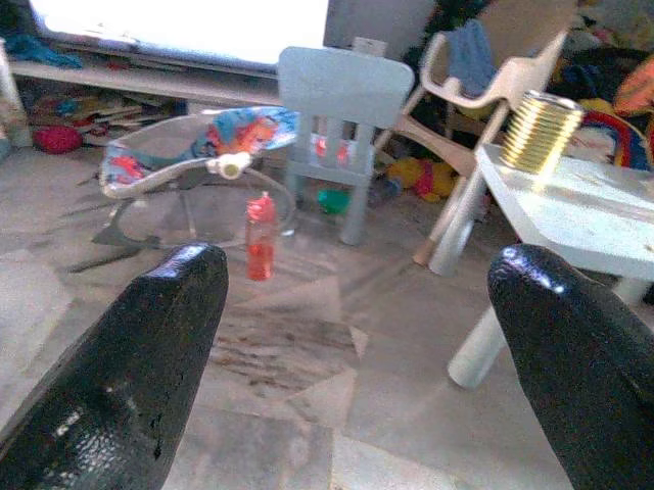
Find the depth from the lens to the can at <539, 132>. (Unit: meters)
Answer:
Roughly 1.020 meters.
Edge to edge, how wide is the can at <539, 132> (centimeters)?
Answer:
Approximately 14.7 centimeters.
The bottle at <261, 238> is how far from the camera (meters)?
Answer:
The depth is 1.167 meters.
